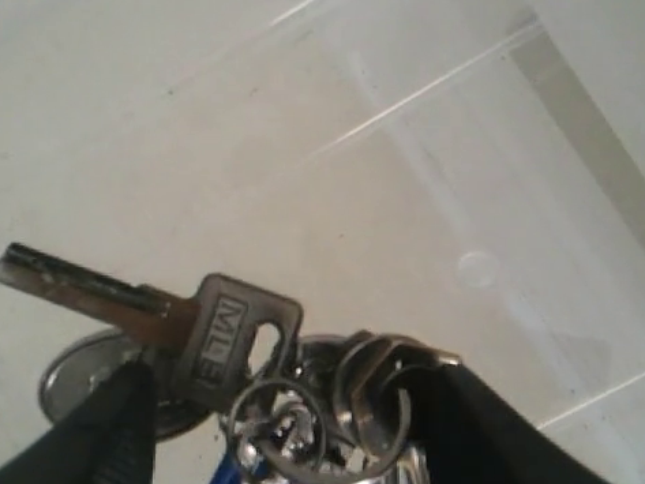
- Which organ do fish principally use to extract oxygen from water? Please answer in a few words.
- Their gills.
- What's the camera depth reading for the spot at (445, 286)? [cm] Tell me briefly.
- Somewhere near 27.6 cm.
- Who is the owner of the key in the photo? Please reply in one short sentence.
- The photo does not show who owns the key, so I cannot tell.
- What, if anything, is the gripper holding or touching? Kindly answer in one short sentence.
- The gripper appears to be holding a bunch of keys with metal rings.
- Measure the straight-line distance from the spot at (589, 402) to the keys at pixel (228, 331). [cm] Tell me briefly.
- Straight line: 20.7 cm.
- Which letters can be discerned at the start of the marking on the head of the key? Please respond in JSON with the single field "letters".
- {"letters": "ML"}
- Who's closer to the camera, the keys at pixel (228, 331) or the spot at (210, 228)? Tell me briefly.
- Looks like the keys at pixel (228, 331).
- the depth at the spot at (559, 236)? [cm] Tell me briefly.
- Around 28.1 cm.
